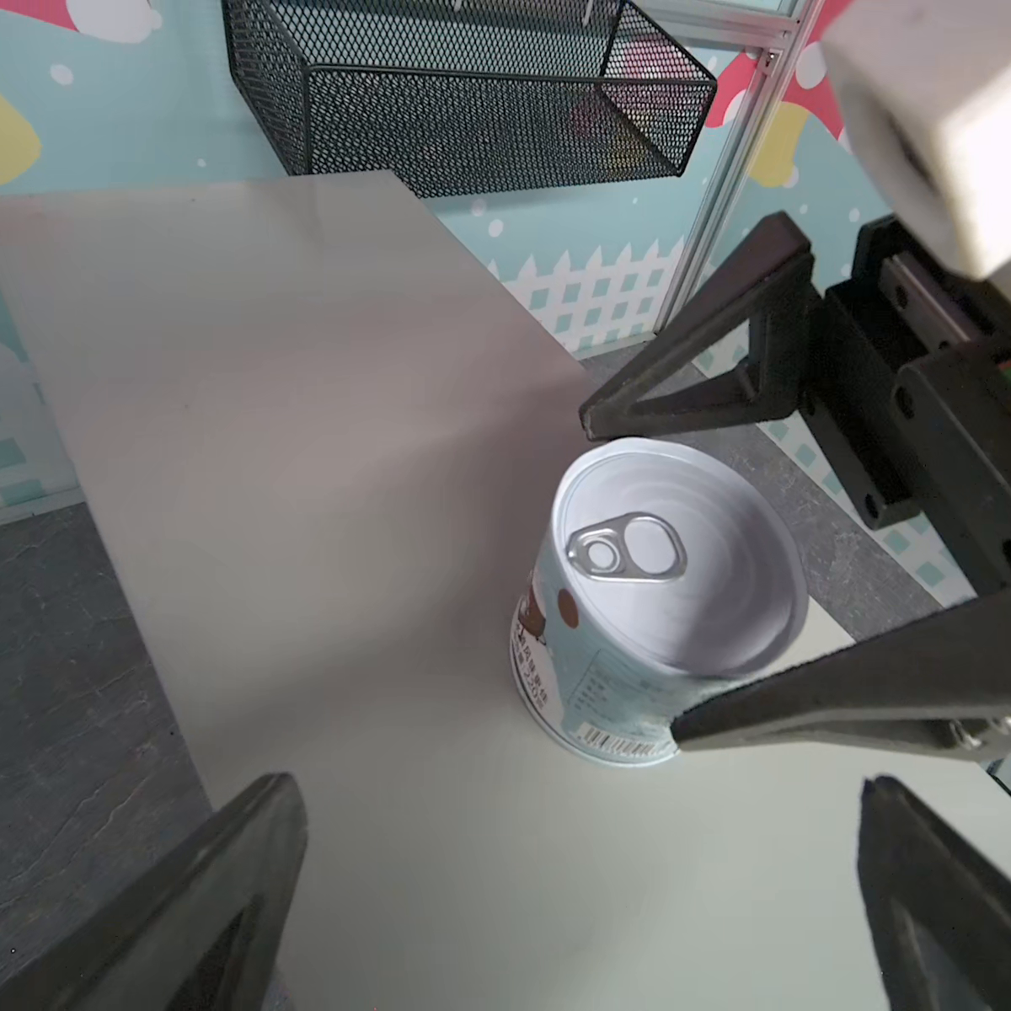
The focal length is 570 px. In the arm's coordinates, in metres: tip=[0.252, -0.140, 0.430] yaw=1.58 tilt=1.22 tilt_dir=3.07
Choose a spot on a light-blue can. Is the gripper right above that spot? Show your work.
Light-blue can: pixel (668, 561)
Going straight down, the gripper lands at: (504, 899)
Gap right in the image: about 0.031 m
Gap up in the image: about 0.064 m
Image right, in the arm's axes = (cos(yaw), sin(yaw)) = (cos(1.58), sin(1.58)) = (-0.009, 1.000)
Image up, in the arm's axes = (-sin(yaw), cos(yaw)) = (-1.000, -0.009)
Move = gap right * image right + gap up * image up = 0.031 * (-0.009, 1.000) + 0.064 * (-1.000, -0.009) = (-0.064, 0.030) m
Goal = tip + move = (0.252, -0.140) + (-0.064, 0.030) = (0.188, -0.110) m
Distance to move = sqrt((-0.064)^2 + 0.030^2) = 0.071 m
Lined up (within 0.02 m)? 0.071 >= 0.02, so no
